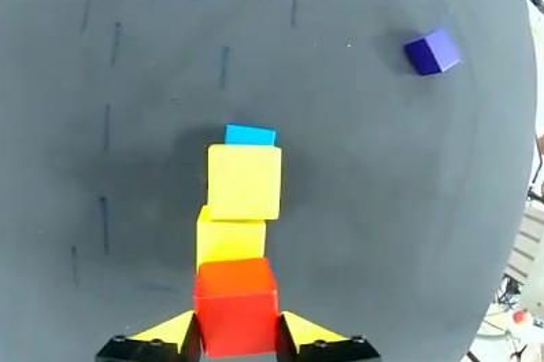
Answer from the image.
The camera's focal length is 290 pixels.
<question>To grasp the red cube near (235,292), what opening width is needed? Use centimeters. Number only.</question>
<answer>3</answer>
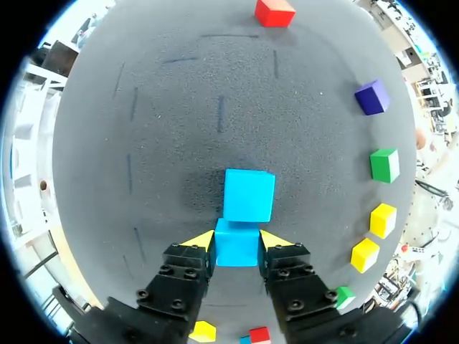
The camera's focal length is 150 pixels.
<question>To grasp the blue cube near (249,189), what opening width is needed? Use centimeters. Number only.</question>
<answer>3</answer>
